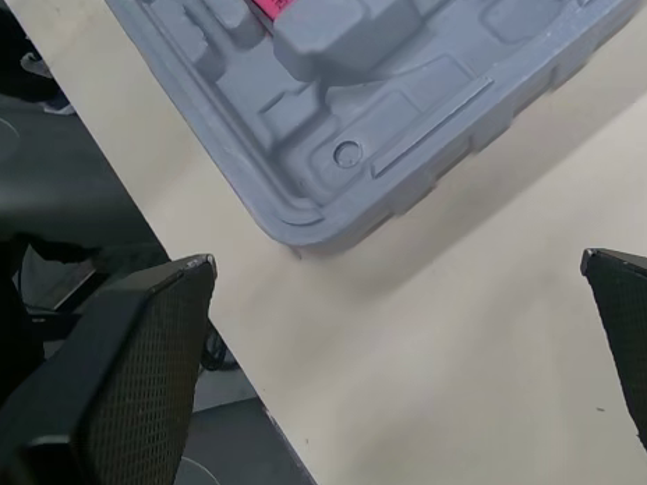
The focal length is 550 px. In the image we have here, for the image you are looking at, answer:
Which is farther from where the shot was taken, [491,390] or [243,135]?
[243,135]

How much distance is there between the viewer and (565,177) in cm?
12.9

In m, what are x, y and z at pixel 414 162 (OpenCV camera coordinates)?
(0.021, -0.019, 0.126)

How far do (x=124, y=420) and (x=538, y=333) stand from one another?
3.66 inches

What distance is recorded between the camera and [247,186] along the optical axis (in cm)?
13.7

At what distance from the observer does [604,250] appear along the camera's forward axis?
0.311 ft

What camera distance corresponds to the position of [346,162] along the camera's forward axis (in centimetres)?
14.4

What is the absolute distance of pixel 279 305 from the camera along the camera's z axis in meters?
0.146

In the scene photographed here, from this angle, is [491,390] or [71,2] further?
[71,2]

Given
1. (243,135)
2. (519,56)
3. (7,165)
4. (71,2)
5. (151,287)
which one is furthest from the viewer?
(7,165)

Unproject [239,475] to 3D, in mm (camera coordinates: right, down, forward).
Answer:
(-35, 98, 234)

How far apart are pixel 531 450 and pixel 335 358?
5.0 centimetres

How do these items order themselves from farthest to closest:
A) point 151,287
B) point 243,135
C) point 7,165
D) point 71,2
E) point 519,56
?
1. point 7,165
2. point 71,2
3. point 243,135
4. point 519,56
5. point 151,287

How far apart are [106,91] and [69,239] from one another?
0.187 metres

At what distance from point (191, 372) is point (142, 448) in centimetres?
2.1

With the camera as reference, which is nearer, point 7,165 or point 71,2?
point 71,2

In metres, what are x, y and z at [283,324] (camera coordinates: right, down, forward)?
(-0.010, 0.021, 0.145)

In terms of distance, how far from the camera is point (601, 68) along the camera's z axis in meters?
0.133

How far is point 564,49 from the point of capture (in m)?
0.120

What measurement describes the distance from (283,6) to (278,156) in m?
0.044

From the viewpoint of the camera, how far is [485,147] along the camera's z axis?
13.9cm

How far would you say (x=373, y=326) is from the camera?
0.448 feet

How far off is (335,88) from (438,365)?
0.254 ft
